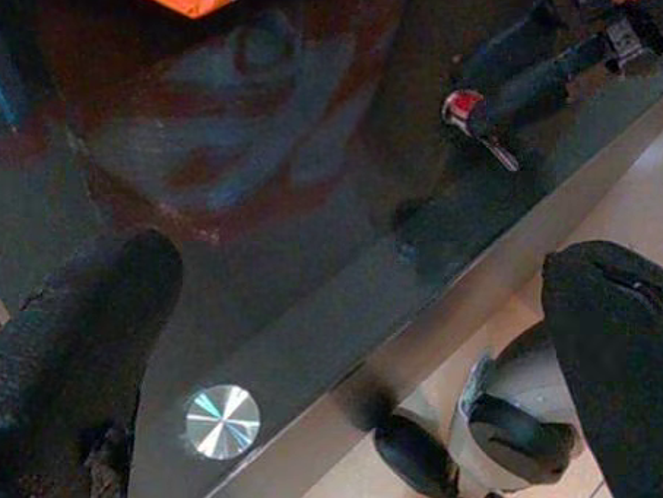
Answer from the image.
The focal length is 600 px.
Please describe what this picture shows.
The picture shows a dark, reflective surface with a shiny round disc on it, two black gripper fingers at the sides, part of an orange object at the top, and a light-coloured floor beyond the surface's edge.

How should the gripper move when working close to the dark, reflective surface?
The gripper should approach slowly and make only light contact, so as to avoid scratching or striking the glossy surface.

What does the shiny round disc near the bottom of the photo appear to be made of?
The shiny round disc appears to be made of polished metal.

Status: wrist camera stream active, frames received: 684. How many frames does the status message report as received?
684 frames

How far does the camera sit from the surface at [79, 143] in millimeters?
~293 millimeters.

